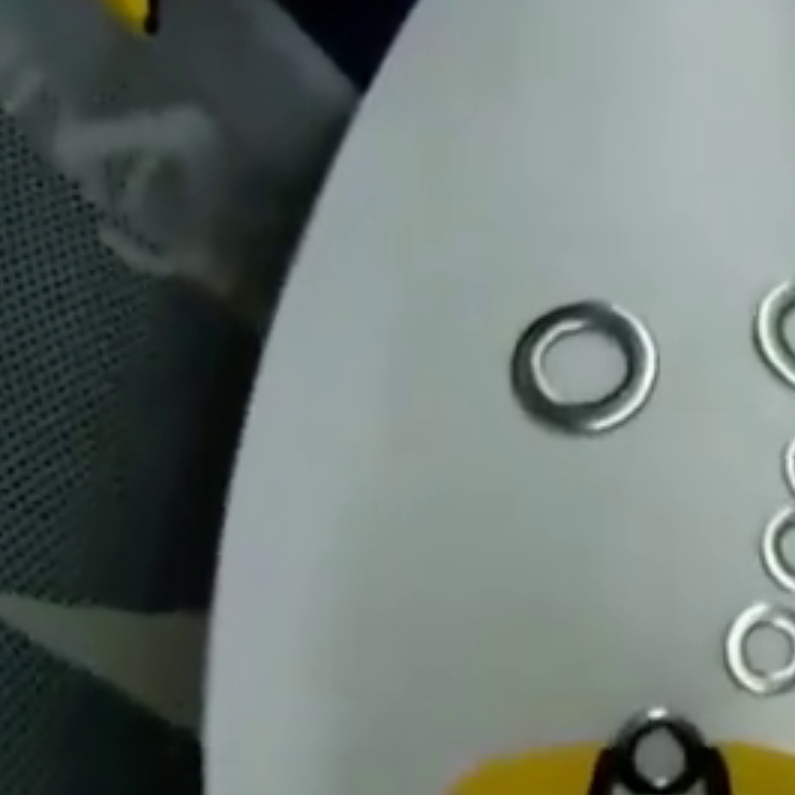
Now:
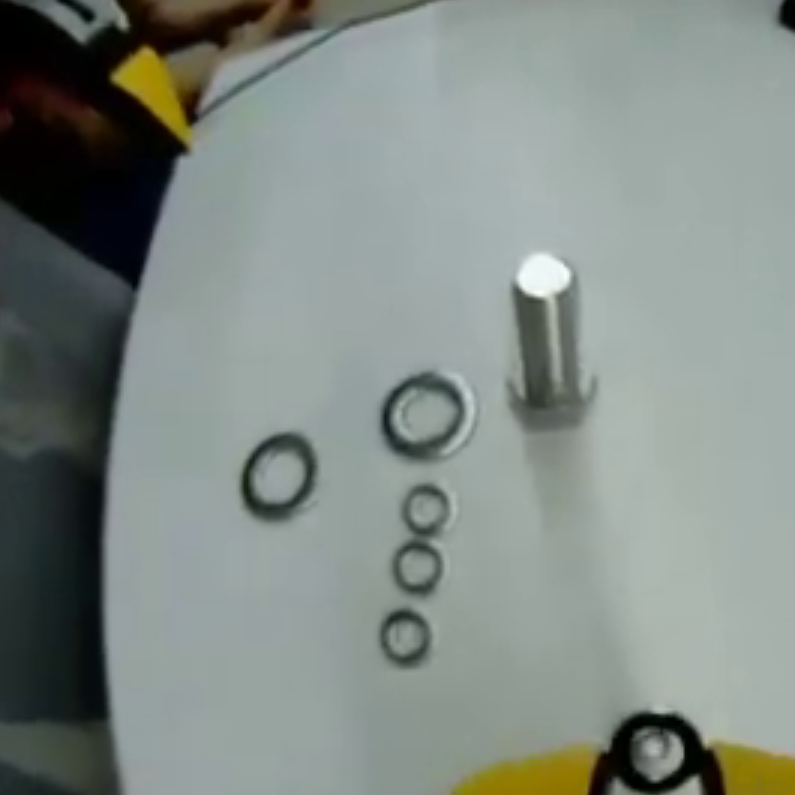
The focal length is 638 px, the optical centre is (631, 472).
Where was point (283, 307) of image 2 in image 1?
[594, 147]
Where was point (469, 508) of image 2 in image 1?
out of view
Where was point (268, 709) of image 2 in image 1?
[503, 718]
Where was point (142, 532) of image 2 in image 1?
[322, 397]
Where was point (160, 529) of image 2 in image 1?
[355, 399]
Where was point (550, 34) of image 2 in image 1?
out of view
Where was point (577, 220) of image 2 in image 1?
out of view
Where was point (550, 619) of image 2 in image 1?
out of view
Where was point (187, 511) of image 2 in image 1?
[408, 381]
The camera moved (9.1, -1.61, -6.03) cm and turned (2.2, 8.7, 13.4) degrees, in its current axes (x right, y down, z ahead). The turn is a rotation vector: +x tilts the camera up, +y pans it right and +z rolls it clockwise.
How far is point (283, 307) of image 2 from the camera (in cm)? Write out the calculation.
Same point in image 1: (594, 147)
Lens distortion: too large to triangulate
Depth by eye: about 24.6 cm
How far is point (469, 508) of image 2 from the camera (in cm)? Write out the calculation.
Same point in image 1: out of view, so can't triangulate
Depth by eye: about 21.4 cm
